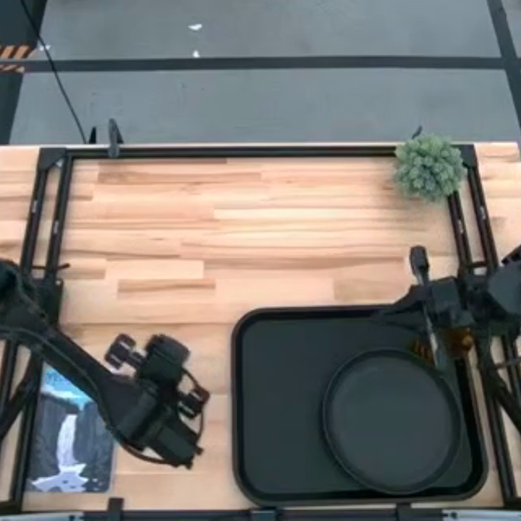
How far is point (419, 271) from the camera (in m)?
0.767
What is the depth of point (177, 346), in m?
0.806
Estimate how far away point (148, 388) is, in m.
0.688
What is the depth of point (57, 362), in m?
0.639
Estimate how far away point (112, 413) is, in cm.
65.6
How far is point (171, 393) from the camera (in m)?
0.843
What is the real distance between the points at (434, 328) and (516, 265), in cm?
14.3
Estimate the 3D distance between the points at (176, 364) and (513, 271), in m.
0.498
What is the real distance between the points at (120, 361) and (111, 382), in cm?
18.0
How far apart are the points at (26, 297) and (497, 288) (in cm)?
58.6
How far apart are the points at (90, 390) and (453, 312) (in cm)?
47.4
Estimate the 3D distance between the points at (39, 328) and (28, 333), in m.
0.014
